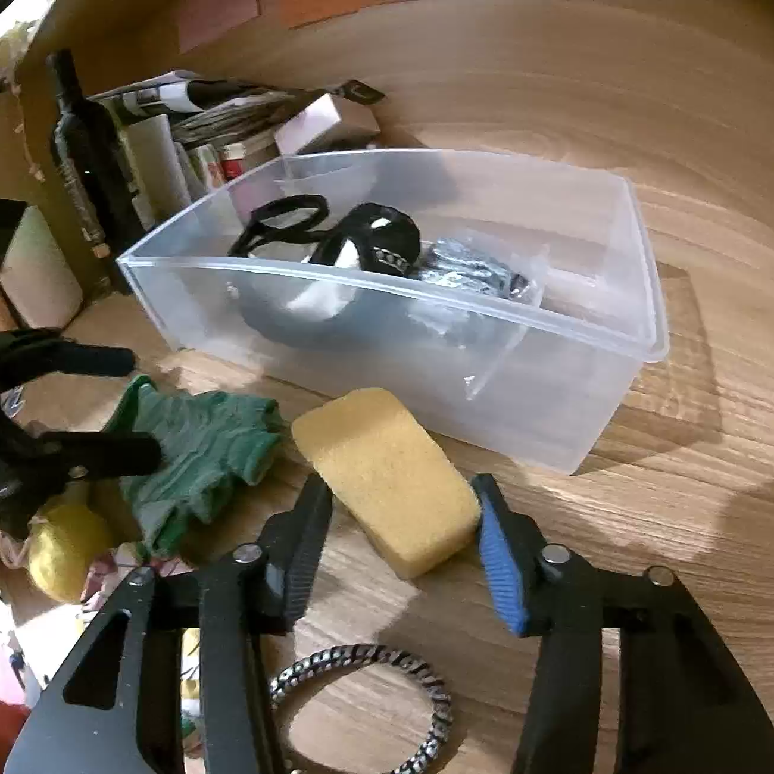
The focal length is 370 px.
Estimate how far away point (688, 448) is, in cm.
12.4
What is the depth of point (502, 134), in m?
0.254
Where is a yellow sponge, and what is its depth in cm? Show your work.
Position in the image: (385, 477)
Opposite edges: (347, 510), (434, 440)
Span in pixels = √((434 − 347)² + (510 − 440)²) = 112 px
Real span ≈ 3.3 cm
Depth = focal length × real span ÷ span in pixels = 370 × 3.3 ÷ 112 = 10.9 cm
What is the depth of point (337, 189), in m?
0.243
